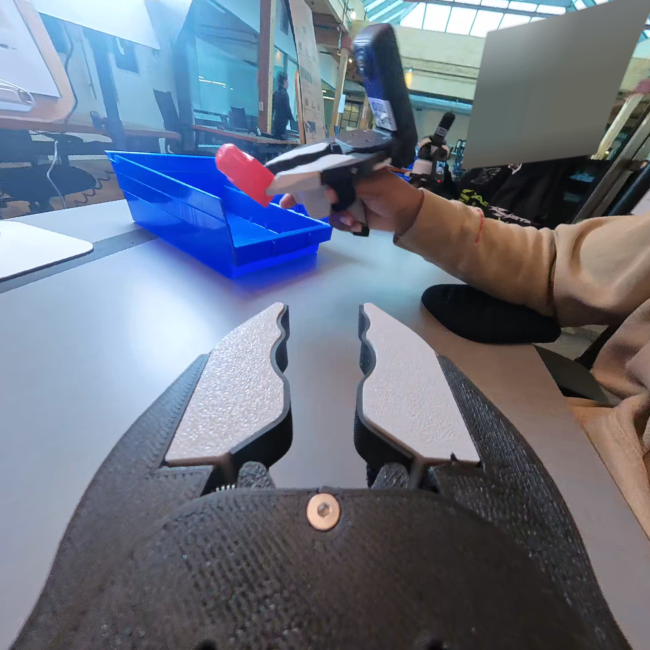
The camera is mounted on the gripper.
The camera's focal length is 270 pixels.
Measured from the camera, the bare desk at column 105, row 334 is 24.5 centimeters away.
Depth-wise, of the point at column 237, row 165 and the point at column 321, row 450, the nearer is the point at column 321, row 450.
Along the optical axis, the point at column 133, row 172 is offset behind the point at column 30, row 413 by 21.0 centimeters.
